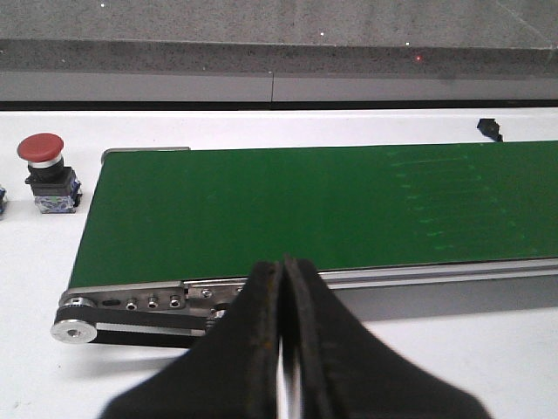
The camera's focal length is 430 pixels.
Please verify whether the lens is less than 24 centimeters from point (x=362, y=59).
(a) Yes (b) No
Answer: (b) No
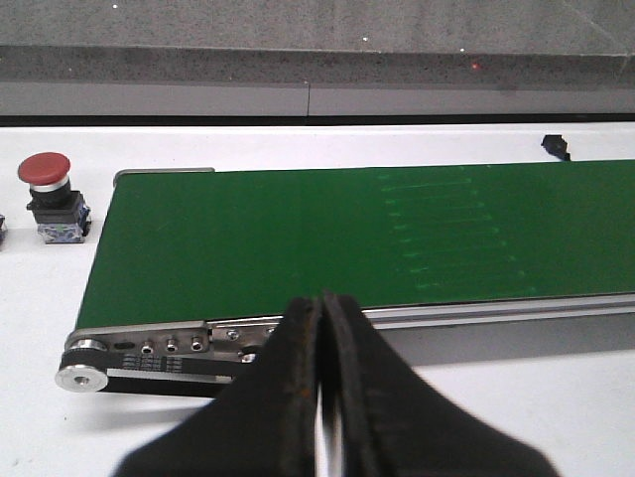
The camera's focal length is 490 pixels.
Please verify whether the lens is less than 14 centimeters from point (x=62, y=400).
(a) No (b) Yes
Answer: (a) No
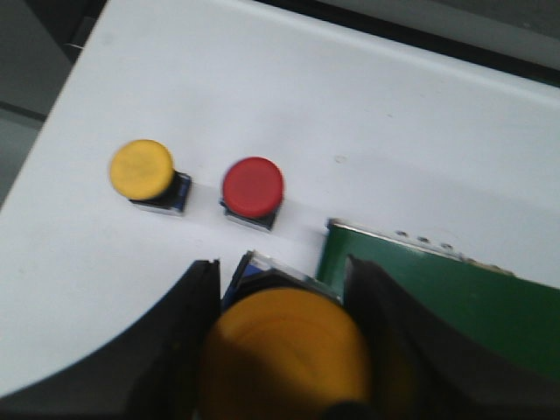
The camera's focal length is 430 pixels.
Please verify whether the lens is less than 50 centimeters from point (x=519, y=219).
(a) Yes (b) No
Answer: (a) Yes
